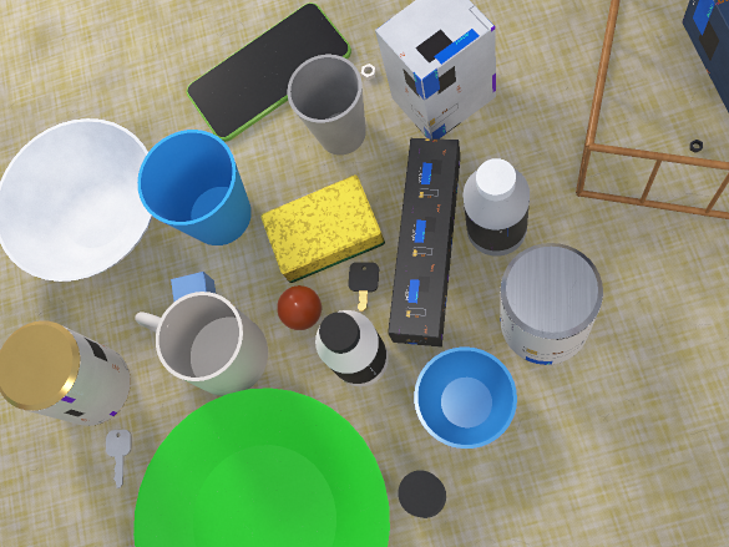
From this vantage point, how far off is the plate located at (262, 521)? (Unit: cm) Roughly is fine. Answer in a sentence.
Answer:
The range from the camera to the plate located at (262, 521) is 73 centimeters.
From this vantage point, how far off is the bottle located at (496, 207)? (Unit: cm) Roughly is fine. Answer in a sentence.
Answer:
The range from the camera to the bottle located at (496, 207) is 68 centimeters.
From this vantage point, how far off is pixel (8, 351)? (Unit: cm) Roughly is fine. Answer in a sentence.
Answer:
The range from the camera to pixel (8, 351) is 70 centimeters.
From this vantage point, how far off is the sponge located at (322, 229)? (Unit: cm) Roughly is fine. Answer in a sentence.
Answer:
The range from the camera to the sponge located at (322, 229) is 77 centimeters.
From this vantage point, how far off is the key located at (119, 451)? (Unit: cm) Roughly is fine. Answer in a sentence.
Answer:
The range from the camera to the key located at (119, 451) is 77 centimeters.
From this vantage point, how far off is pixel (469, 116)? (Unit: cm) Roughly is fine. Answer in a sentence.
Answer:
The range from the camera to pixel (469, 116) is 81 centimeters.
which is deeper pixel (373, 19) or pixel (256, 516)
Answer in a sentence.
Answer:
Out of pixel (373, 19) and pixel (256, 516), the one further from the camera is pixel (373, 19).
